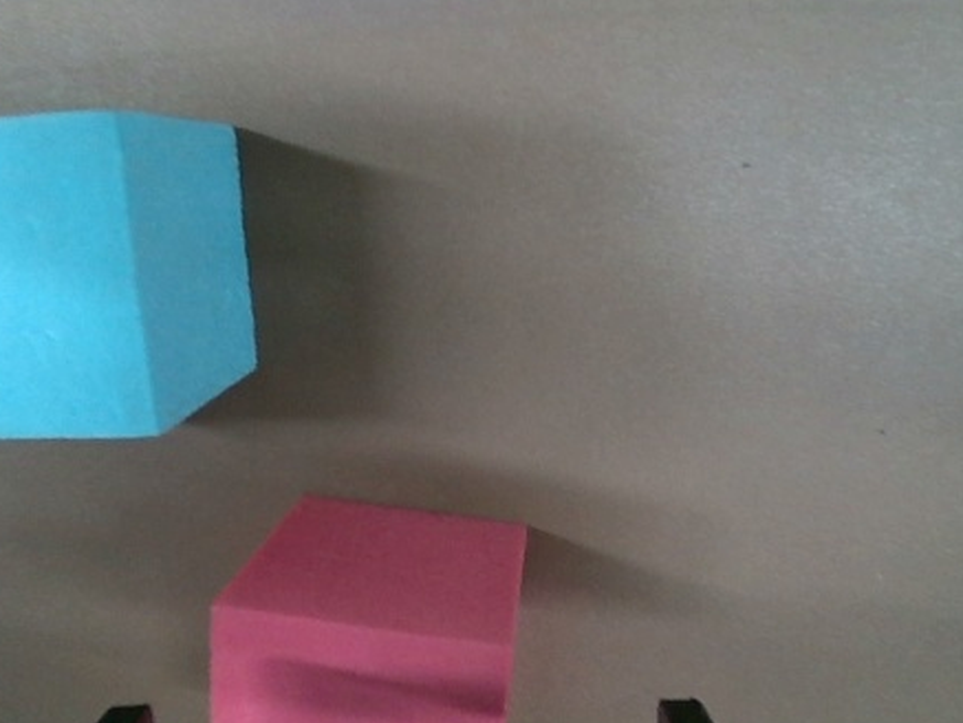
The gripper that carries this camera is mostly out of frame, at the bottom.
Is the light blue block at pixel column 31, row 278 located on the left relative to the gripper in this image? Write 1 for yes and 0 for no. 1
